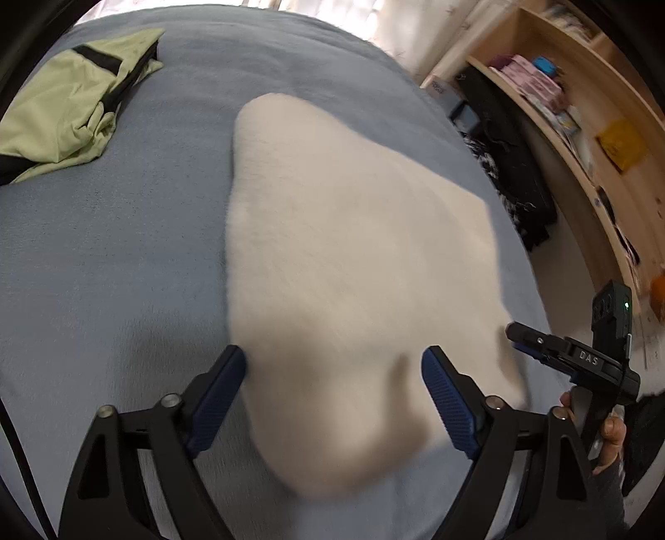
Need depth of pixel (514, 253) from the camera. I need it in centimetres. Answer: ~42.7 cm
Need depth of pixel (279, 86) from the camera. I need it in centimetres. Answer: ~29.8 cm
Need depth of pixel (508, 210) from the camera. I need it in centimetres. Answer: ~72.6 cm
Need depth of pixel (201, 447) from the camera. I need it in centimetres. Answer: ~6.2 cm
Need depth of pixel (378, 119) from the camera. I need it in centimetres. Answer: ~37.9 cm
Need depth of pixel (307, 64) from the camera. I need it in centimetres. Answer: ~37.0 cm
